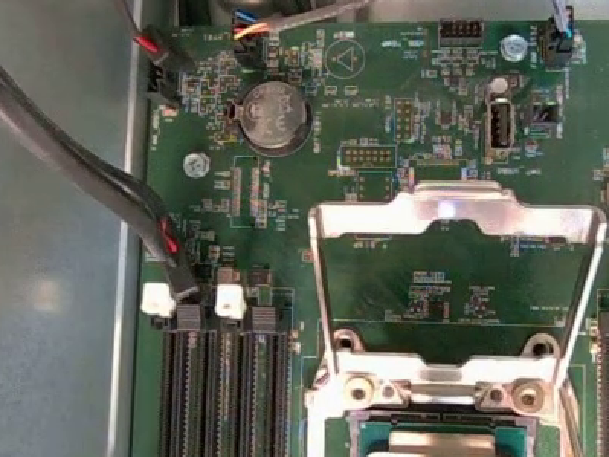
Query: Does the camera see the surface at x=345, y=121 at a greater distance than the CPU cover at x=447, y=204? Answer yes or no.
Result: yes
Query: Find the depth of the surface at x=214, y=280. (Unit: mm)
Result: 183 millimetres
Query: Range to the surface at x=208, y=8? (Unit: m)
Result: 0.210 metres
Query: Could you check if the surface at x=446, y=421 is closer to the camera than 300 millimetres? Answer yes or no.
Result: yes
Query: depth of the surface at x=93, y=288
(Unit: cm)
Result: 16.9 centimetres
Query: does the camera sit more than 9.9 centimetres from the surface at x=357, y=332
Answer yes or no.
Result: yes
